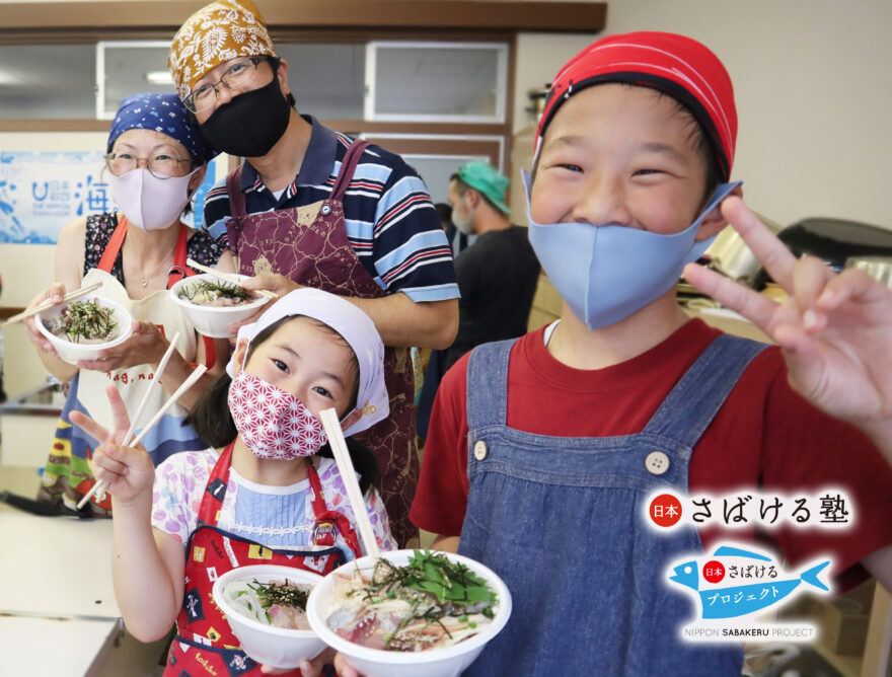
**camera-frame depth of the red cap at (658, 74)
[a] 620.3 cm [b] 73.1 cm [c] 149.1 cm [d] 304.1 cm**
b

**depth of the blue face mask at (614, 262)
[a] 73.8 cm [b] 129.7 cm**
a

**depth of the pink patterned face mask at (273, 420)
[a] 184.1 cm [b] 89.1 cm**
b

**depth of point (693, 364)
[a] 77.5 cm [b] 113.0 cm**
a

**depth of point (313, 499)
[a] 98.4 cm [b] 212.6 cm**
a

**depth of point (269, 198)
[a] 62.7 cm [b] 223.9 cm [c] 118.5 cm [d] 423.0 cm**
c

